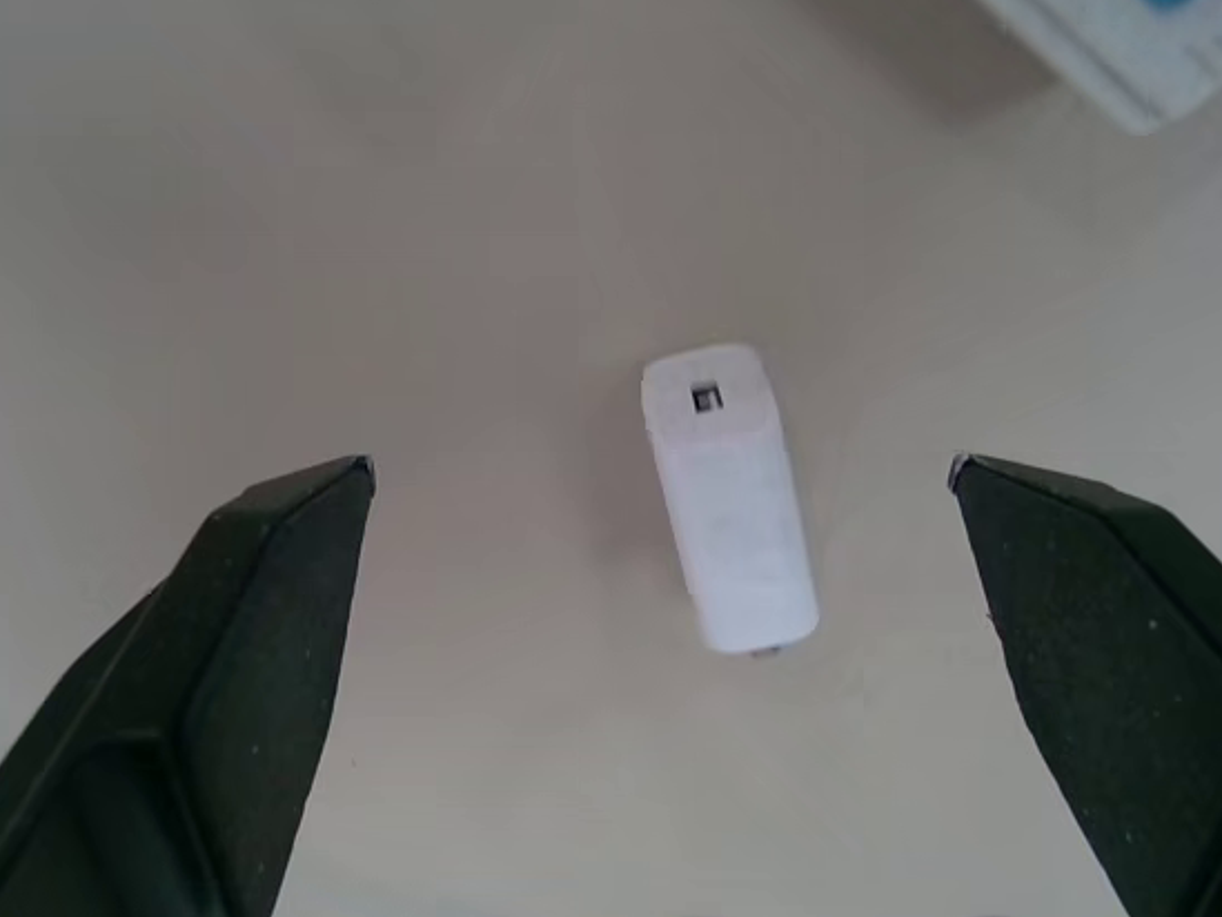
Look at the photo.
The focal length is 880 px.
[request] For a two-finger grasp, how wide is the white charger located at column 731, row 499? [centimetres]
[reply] 2.0
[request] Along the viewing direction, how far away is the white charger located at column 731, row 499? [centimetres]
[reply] 14.0
